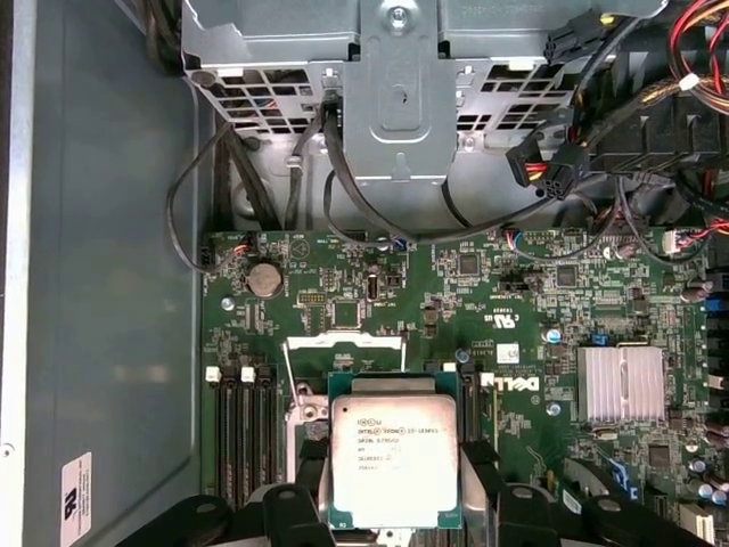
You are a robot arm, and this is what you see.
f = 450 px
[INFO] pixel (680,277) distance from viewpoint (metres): 0.266
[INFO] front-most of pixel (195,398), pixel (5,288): pixel (5,288)
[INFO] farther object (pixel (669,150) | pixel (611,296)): pixel (611,296)
